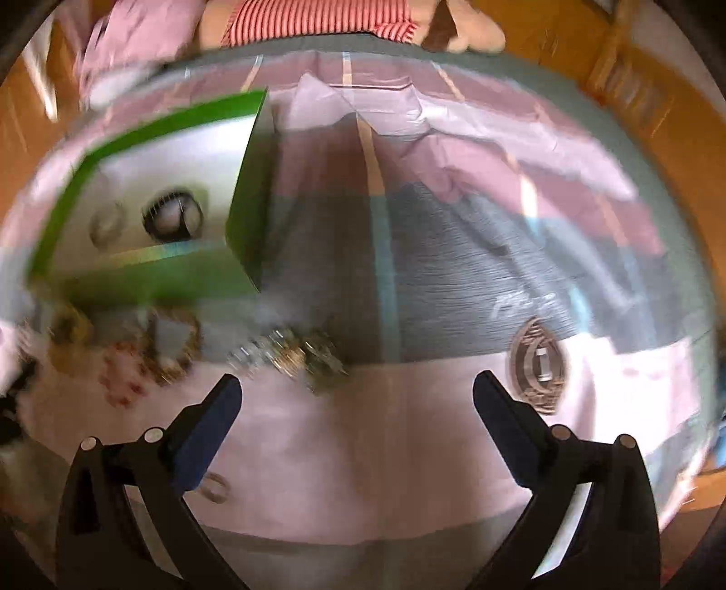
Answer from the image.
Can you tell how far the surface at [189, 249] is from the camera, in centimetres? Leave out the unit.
13.7
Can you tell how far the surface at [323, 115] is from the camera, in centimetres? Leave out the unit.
29.6
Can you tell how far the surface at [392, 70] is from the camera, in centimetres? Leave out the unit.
39.5
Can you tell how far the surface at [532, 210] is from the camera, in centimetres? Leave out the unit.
25.3
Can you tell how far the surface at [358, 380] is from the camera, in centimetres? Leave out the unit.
18.4
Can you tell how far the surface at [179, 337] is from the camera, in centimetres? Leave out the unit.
18.5
